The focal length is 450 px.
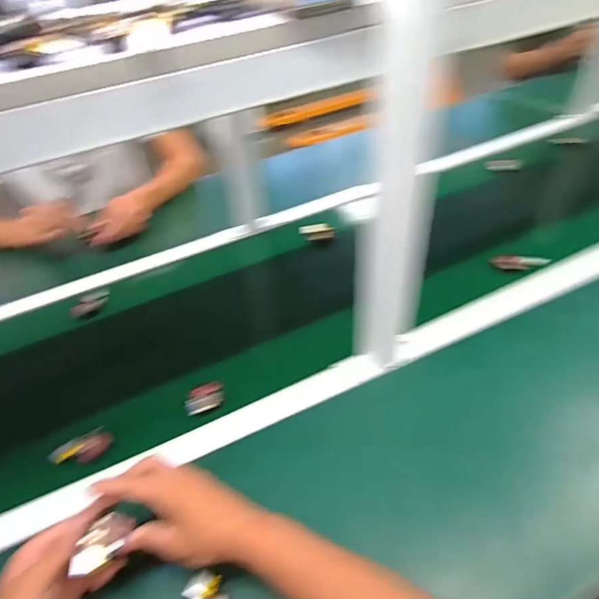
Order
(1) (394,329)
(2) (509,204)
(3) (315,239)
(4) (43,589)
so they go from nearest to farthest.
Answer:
(4) (43,589), (1) (394,329), (3) (315,239), (2) (509,204)

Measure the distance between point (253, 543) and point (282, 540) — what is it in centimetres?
2.5

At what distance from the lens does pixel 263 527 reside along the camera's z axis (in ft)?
1.261

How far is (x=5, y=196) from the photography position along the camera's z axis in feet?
3.331

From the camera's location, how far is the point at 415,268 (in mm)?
530

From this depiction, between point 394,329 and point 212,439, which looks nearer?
point 212,439

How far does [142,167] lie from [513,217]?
958mm

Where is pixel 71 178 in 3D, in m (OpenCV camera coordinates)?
(-0.553, -0.289, 1.046)

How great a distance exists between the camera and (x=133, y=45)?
12.67 inches

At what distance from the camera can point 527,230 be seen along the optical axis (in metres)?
1.177

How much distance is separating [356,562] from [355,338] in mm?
293

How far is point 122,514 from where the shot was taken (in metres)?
0.407

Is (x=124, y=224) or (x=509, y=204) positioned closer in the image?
(x=124, y=224)

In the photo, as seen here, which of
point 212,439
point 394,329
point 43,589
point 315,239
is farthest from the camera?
point 315,239

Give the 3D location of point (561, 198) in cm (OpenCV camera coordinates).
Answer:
(60.7, -23.4, 112.5)

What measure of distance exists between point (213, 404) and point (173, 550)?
0.686ft

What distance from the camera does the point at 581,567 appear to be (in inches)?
22.44

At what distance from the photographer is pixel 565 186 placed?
3.653 feet

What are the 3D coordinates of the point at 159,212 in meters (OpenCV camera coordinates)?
(-0.333, -0.202, 1.029)

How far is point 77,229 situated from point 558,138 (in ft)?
3.488

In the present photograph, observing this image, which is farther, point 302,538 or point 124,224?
point 124,224

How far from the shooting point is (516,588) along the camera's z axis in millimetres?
598

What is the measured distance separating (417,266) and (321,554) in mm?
318
